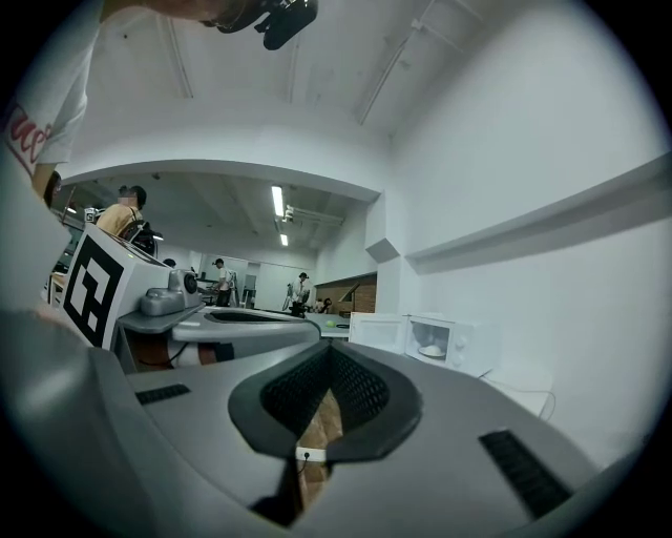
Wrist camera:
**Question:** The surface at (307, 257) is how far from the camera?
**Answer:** 247.2 inches

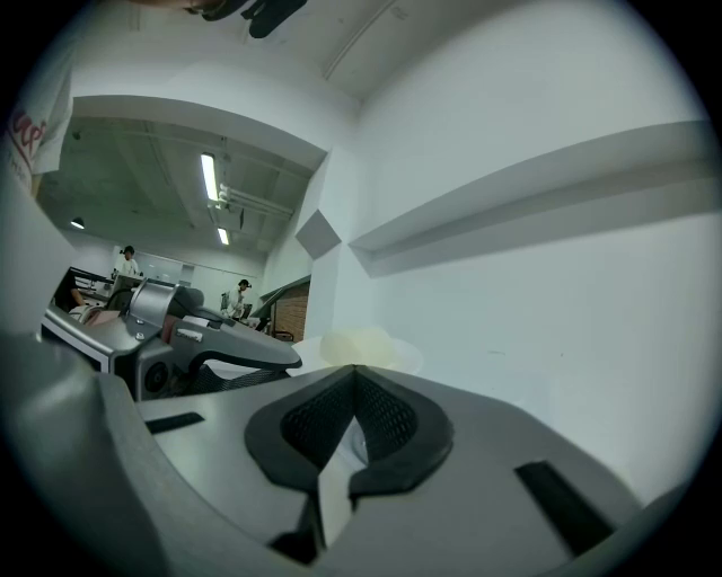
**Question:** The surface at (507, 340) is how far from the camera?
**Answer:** 14.7 inches

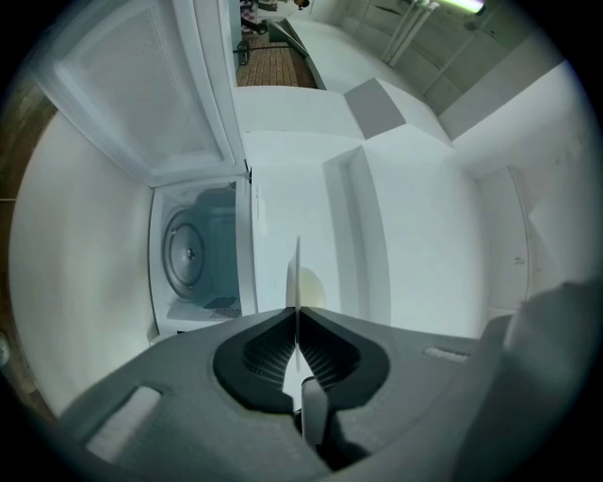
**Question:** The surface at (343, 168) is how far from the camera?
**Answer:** 29.1 inches

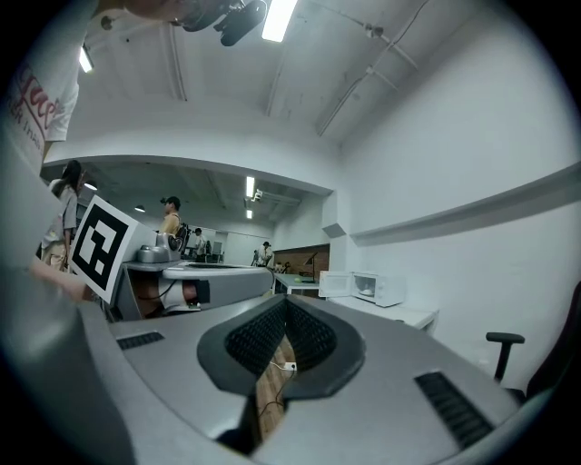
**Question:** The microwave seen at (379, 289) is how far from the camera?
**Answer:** 37.5 inches

